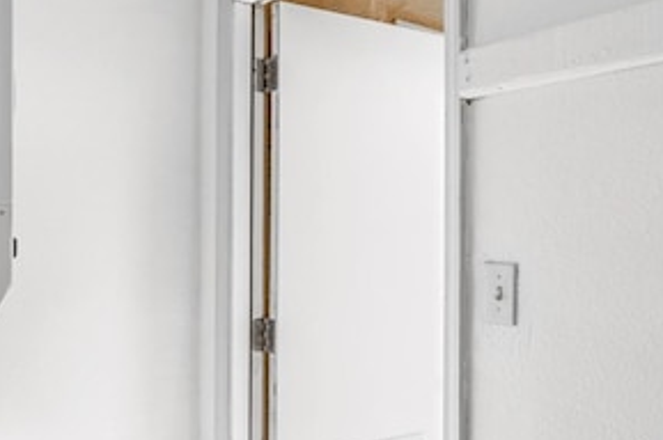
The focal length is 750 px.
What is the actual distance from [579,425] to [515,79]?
2.00 feet

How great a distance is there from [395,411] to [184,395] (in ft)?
2.12

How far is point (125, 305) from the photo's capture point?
2.06m

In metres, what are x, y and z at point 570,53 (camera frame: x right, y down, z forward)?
(0.39, -0.27, 1.26)

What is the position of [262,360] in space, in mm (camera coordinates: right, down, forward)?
(-201, 408, 2128)

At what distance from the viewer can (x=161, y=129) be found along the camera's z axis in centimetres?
214

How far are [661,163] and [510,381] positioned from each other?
0.47 metres

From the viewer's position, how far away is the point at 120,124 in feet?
6.75

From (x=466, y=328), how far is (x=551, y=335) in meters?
0.18

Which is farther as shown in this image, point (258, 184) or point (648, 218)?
point (258, 184)

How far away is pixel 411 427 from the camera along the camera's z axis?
7.60 ft

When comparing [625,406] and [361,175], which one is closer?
[625,406]

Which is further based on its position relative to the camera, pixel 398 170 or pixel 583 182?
pixel 398 170

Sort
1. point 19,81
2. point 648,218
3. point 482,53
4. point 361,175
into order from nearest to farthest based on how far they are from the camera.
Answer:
point 648,218 < point 482,53 < point 19,81 < point 361,175

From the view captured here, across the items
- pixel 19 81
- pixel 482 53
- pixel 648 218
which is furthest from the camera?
pixel 19 81

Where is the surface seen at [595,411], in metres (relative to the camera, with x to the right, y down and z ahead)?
(0.44, 0.32, 1.25)

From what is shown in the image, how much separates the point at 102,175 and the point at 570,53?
4.19 ft

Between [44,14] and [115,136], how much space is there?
1.17 ft

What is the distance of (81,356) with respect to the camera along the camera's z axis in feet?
6.44

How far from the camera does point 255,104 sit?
2156 millimetres

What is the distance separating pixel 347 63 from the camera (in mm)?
2227

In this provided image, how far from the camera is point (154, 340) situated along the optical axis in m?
2.12

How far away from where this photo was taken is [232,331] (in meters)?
2.09
